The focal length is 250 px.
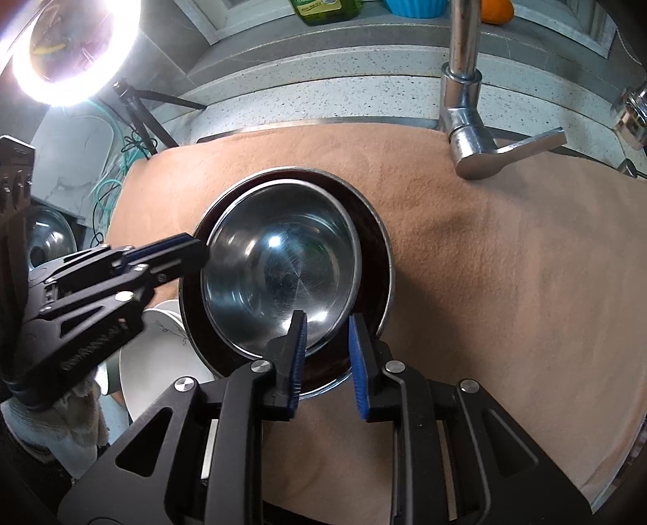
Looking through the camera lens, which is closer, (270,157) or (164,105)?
(270,157)

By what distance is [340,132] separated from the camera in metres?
0.235

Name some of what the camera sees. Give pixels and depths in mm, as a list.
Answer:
- small steel bowl [282, 263]: 163 mm
- white floral plate [158, 363]: 218 mm
- tan towel [505, 282]: 156 mm
- chrome faucet [464, 101]: 153 mm
- larger dark steel bowl [375, 230]: 130 mm

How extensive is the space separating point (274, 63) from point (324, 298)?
1.204ft

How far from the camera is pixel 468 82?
13.5cm

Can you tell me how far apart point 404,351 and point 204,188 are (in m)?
0.285

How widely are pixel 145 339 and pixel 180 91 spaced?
47.0 cm

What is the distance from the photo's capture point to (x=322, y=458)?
0.166 m

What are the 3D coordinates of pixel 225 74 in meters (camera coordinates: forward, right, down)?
(0.331, -0.176, -0.321)

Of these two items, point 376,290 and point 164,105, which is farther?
point 164,105

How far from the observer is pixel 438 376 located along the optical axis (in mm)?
158

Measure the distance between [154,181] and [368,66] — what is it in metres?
0.382

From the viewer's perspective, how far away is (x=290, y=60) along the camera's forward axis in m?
0.289

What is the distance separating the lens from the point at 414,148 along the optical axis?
0.669 feet

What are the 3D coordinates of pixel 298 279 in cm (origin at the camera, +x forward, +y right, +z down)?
(16.0, -1.7, 1.5)

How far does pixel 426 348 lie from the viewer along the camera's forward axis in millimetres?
166

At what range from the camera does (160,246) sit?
13.0 centimetres

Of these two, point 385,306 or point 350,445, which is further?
point 350,445
